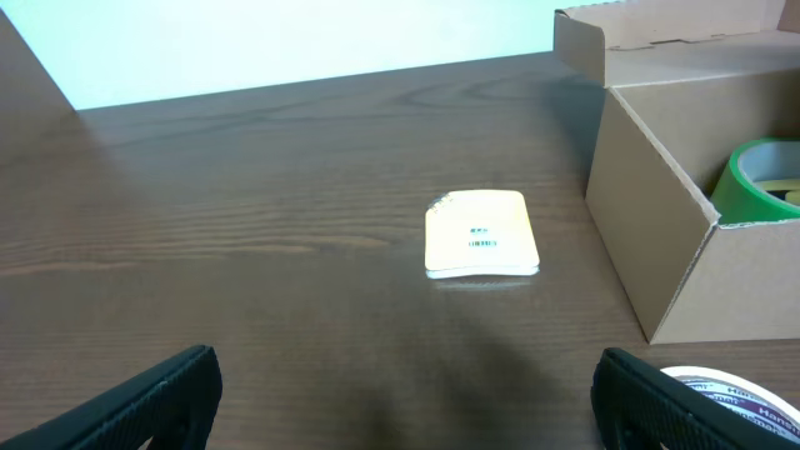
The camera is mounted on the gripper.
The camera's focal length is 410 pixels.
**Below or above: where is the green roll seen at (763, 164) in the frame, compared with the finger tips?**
above

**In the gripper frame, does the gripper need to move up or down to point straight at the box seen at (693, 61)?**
up

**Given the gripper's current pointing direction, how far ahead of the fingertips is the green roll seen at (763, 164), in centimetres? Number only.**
20.3

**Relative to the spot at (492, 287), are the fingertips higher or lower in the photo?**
lower

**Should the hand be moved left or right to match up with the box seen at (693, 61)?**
right

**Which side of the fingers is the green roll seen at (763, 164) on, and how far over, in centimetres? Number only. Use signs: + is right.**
+25.3

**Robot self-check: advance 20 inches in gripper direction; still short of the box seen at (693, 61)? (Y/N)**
N

